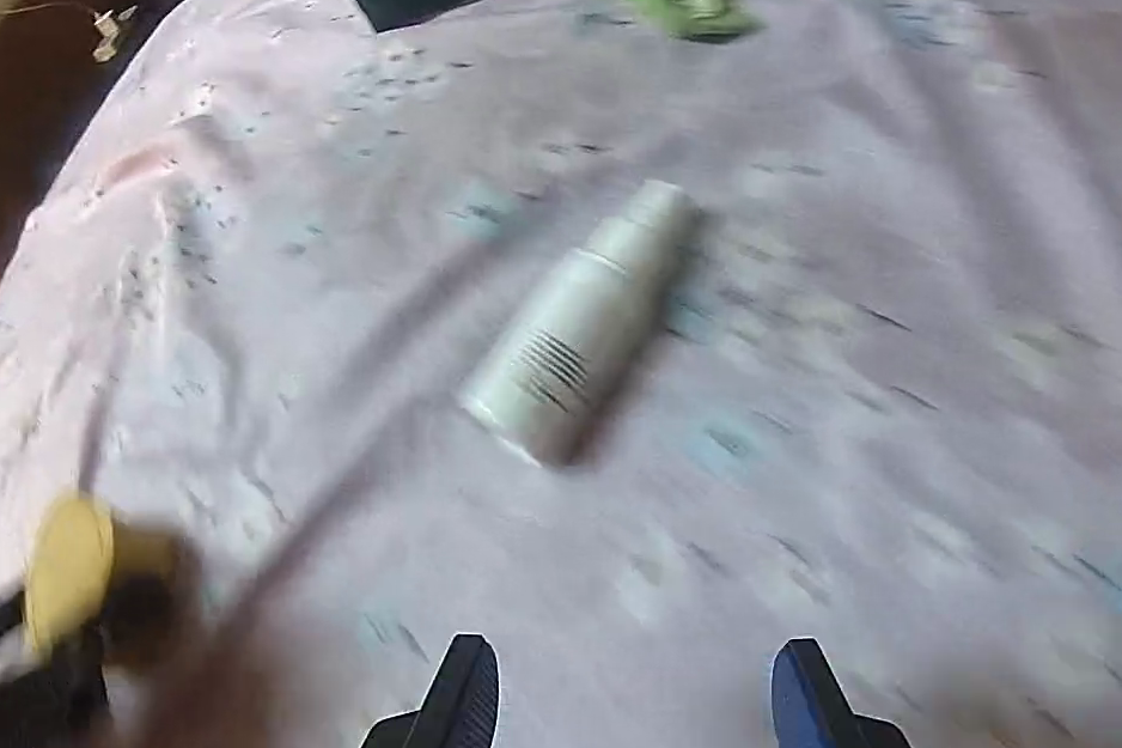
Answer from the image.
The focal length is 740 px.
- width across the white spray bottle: 3.8 centimeters
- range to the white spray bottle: 20.7 centimeters
